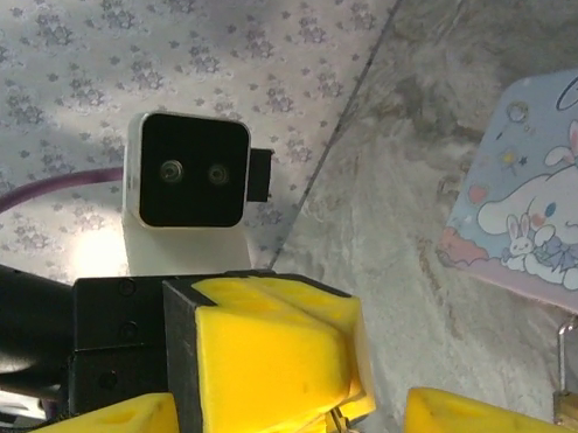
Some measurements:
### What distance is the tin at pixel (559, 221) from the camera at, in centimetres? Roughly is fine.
23 cm

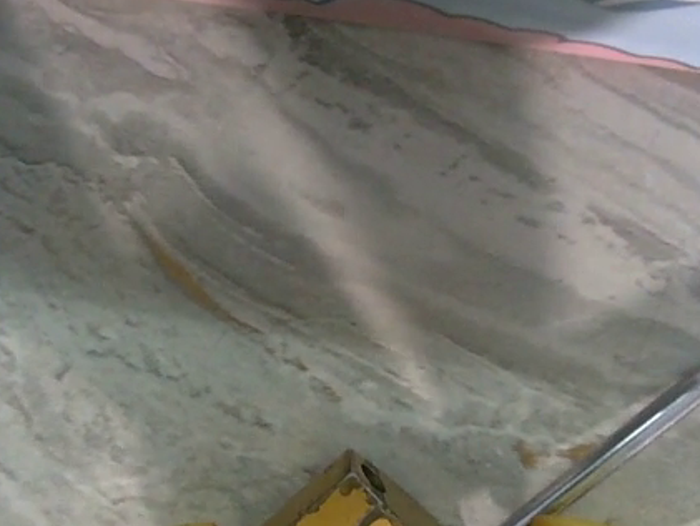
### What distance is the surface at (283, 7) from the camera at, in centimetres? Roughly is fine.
9 cm

